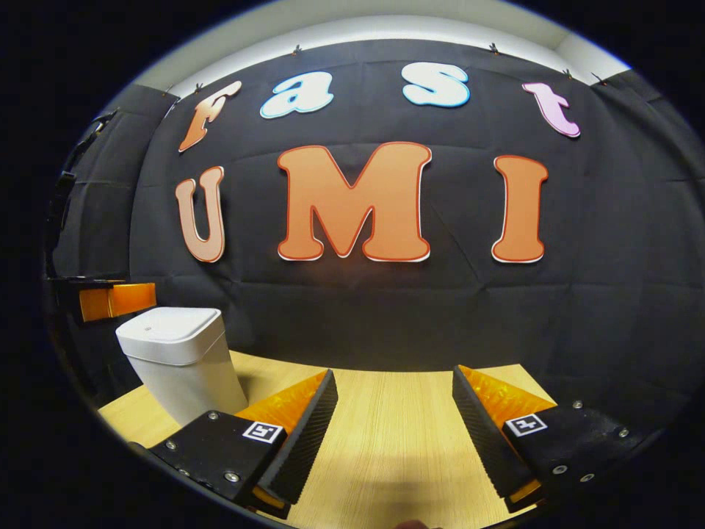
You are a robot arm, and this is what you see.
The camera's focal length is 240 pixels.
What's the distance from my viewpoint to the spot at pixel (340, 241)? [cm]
Approximately 51.7 cm.

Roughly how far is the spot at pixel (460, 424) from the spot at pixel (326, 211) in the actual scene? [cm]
Approximately 60.5 cm.

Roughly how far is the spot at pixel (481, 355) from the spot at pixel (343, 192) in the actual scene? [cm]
Approximately 59.3 cm.

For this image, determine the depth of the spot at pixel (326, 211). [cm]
Approximately 51.2 cm.

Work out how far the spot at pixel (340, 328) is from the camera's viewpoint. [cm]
Approximately 57.2 cm.

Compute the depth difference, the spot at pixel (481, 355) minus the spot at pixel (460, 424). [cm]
Approximately 17.9 cm.

